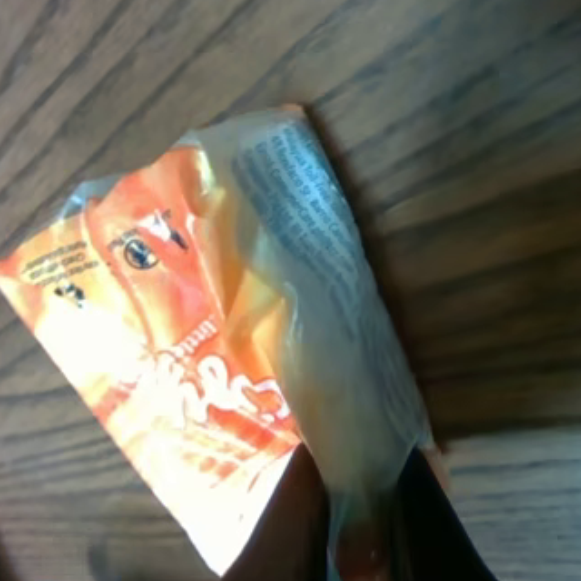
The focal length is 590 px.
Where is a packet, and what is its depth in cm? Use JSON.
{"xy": [191, 293], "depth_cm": 8.1}
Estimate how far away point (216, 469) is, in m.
0.094
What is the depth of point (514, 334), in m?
0.088
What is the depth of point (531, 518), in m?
0.101
